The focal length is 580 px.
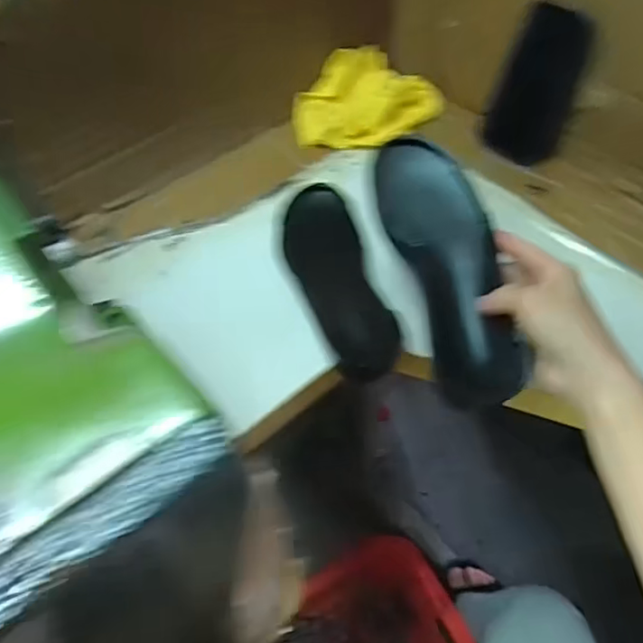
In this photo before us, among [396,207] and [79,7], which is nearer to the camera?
[396,207]

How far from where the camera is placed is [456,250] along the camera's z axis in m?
0.477

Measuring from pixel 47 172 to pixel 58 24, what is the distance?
0.143 metres

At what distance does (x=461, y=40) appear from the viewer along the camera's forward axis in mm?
787

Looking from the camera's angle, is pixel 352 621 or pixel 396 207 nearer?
pixel 396 207

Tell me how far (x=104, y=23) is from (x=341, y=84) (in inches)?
11.40

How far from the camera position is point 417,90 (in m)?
0.737

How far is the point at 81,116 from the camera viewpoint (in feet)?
2.031

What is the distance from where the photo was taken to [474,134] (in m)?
0.705

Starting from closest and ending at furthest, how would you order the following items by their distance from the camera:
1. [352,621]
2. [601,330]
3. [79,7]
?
[601,330], [79,7], [352,621]

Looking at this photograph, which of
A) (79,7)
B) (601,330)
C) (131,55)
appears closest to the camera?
(601,330)

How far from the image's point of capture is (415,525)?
1036 millimetres

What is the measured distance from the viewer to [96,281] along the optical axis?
0.589 m

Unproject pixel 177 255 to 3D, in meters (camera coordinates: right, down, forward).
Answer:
(-0.155, -0.071, 0.624)

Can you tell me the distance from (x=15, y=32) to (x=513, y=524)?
100.6cm

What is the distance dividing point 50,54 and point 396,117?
39.7 cm

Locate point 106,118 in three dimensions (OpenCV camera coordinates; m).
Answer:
(-0.237, -0.223, 0.640)

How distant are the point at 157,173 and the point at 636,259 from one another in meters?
0.549

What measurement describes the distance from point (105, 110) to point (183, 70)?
0.103m

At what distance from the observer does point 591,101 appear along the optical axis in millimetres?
649

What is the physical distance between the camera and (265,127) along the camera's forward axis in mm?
748

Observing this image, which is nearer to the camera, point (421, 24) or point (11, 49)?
point (11, 49)

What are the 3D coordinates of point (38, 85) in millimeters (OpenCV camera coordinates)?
(-279, -233, 572)
